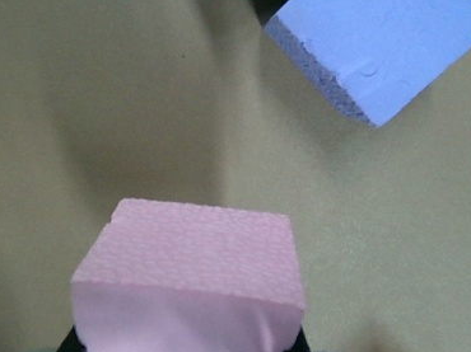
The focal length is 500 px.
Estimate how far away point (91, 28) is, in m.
0.236
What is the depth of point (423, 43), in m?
0.180
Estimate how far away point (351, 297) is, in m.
0.261
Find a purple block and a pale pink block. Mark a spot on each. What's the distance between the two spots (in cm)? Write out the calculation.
Purple block: at (390, 14), depth ≈ 17.8 cm
Pale pink block: at (189, 291), depth ≈ 12.2 cm
Difference in the image plane ≈ 10.9 cm
Depth difference = 17.8 - 12.2 = 5.6 cm
Distance = √(difference in the image plane² + depth difference²) = √(10.9² + 5.6²) = 12.3 cm
